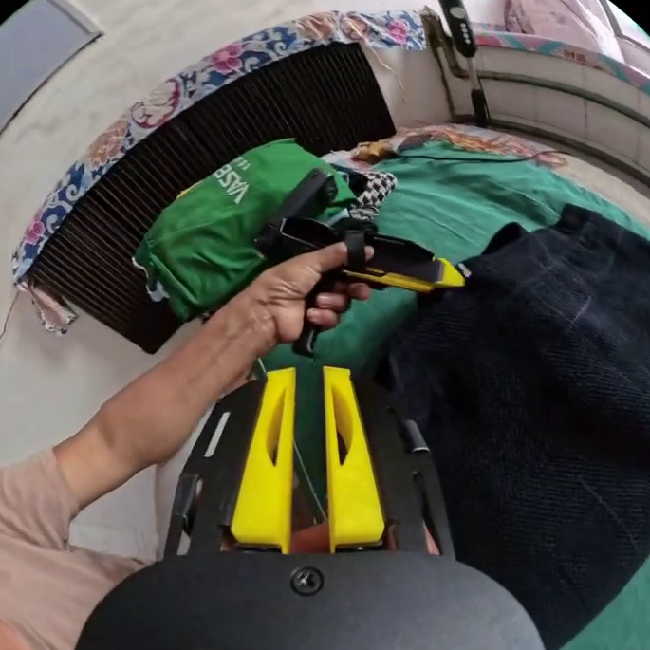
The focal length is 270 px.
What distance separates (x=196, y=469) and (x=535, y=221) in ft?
2.268

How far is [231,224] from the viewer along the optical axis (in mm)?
505

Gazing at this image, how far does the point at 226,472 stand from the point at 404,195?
2.573 ft

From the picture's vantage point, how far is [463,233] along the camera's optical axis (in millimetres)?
508

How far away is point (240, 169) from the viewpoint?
0.589 metres

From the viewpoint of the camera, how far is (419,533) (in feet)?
0.164

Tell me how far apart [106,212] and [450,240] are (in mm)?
1049

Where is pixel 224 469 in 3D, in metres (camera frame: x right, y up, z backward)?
(-0.030, -0.042, -0.067)

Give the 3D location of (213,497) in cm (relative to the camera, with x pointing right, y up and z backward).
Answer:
(-3.1, -4.6, -5.8)

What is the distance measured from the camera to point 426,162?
0.738m

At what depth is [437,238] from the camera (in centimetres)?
52.7

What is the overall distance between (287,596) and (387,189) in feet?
2.488

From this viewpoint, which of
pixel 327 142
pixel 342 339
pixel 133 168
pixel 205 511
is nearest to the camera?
pixel 205 511

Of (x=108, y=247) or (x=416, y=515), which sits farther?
(x=108, y=247)

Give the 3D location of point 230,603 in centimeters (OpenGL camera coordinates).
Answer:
(-1.8, -5.1, -3.0)

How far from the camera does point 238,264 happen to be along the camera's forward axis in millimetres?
500

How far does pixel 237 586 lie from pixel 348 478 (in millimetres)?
42

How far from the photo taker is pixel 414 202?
0.650m

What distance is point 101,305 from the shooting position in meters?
0.908

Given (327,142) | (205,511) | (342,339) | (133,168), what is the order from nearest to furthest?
(205,511) → (342,339) → (133,168) → (327,142)

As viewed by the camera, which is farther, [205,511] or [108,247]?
[108,247]

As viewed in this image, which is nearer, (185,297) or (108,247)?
(185,297)
